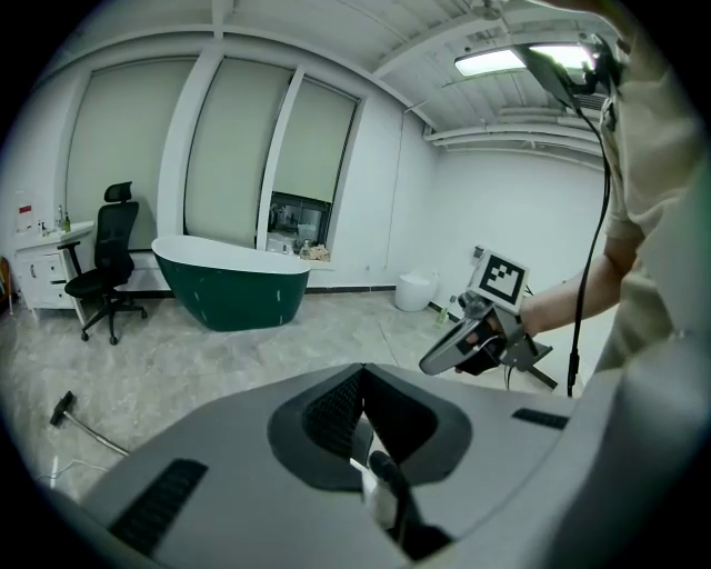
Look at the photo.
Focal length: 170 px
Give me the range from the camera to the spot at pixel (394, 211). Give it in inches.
87.6 inches from the camera.
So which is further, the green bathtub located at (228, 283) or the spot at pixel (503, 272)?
The green bathtub located at (228, 283) is further.
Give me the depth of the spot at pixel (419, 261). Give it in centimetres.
Close to 265.1 centimetres.
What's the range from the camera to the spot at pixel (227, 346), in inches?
About 39.0 inches from the camera.
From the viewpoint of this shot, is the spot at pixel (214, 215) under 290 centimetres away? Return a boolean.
true
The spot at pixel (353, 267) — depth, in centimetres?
Somewhere near 226.9 centimetres.
